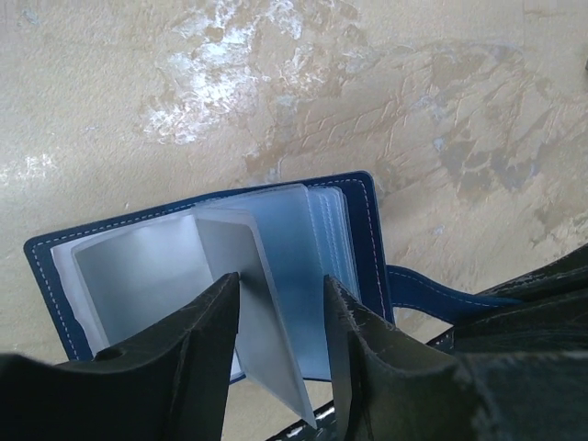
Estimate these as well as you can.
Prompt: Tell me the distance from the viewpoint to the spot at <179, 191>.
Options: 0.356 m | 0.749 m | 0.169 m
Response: 0.169 m

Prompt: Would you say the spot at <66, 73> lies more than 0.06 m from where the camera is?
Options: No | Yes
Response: Yes

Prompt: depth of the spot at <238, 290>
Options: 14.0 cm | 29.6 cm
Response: 14.0 cm

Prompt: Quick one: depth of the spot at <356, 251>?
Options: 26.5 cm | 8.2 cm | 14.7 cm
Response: 14.7 cm

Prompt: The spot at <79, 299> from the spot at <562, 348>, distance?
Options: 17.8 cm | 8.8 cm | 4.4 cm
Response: 17.8 cm

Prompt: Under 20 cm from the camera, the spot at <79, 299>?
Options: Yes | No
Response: Yes

